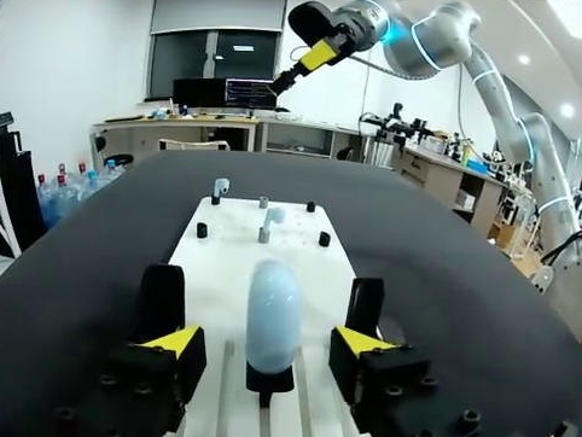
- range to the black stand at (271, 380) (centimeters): 9
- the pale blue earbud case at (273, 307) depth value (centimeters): 9
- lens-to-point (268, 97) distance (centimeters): 238
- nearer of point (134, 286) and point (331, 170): point (134, 286)
